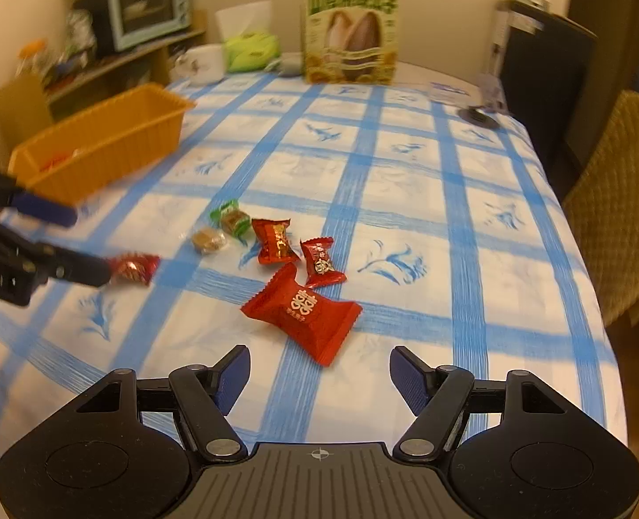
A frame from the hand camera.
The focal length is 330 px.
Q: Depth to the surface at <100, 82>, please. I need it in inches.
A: 42.9 inches.
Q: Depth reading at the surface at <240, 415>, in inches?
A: 7.1 inches.
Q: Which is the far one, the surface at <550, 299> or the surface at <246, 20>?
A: The surface at <246, 20>.
